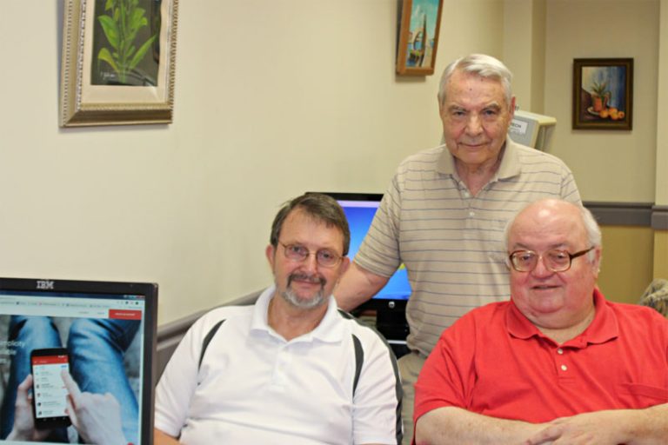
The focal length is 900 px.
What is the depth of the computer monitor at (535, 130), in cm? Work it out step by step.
Opposite edges: (511, 123), (552, 135)
Real size ≈ 20.3 cm
Size in the image = √((552 − 511)² + (135 − 123)²) = 43 px
Depth = focal length × real size / size in the image = 900 × 20.3 / 43 = 424.9 cm
